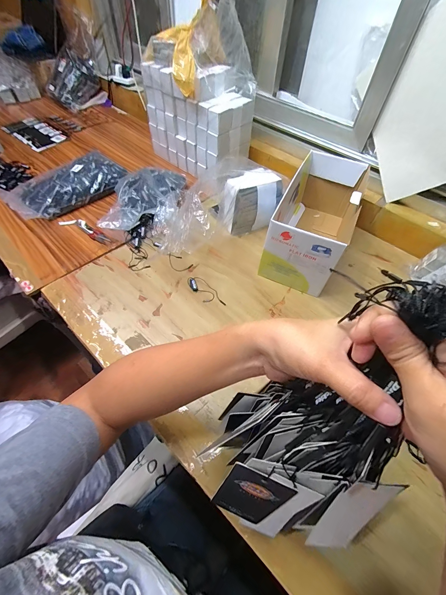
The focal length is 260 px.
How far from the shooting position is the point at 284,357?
182 millimetres

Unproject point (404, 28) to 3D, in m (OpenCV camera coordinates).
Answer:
(0.311, -0.461, 0.452)

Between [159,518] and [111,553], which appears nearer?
[111,553]

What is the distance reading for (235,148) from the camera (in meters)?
0.673

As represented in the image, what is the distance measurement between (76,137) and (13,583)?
3.473 ft

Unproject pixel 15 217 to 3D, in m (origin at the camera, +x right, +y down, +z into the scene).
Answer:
(-0.463, -0.179, 0.589)

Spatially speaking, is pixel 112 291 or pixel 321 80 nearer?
pixel 112 291

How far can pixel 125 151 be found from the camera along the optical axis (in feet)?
2.939

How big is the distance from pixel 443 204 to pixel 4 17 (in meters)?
2.007

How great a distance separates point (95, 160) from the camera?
0.676 meters

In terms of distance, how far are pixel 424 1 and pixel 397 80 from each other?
10.0 cm

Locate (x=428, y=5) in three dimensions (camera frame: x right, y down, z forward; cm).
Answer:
(33.2, -47.1, 42.6)

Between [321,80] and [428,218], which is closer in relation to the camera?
[428,218]

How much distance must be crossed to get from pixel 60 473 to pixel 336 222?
25.95 inches

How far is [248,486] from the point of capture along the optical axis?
215 millimetres

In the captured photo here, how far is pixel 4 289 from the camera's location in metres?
0.854

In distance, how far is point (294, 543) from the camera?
29.8cm

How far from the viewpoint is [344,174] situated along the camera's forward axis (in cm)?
57.4

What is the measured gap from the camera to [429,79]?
46.5cm

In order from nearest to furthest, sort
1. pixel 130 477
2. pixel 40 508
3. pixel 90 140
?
pixel 40 508
pixel 130 477
pixel 90 140

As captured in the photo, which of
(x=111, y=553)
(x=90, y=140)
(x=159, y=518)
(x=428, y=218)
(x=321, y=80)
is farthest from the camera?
(x=90, y=140)

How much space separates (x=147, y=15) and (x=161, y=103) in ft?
1.745

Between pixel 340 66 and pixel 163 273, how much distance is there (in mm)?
597
